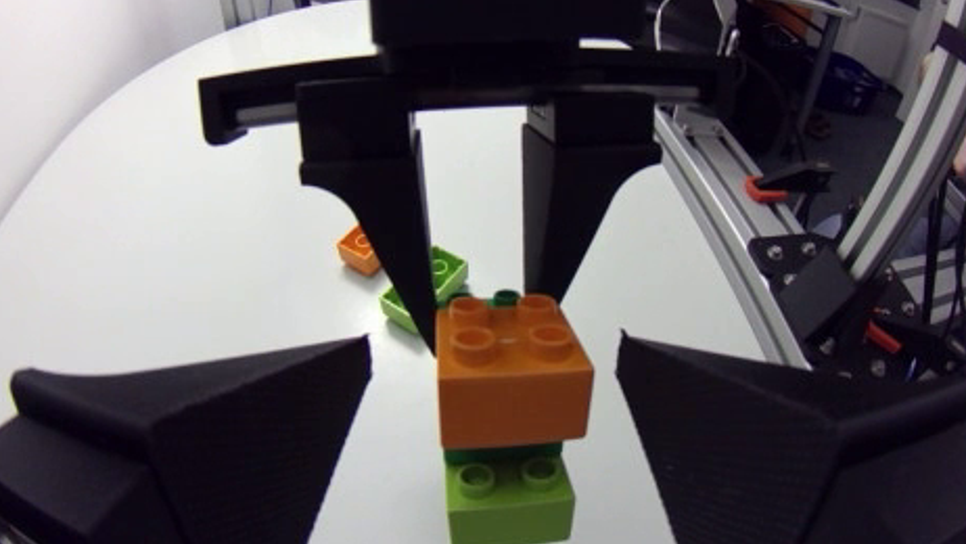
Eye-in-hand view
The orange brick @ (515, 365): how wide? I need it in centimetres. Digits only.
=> 3.2
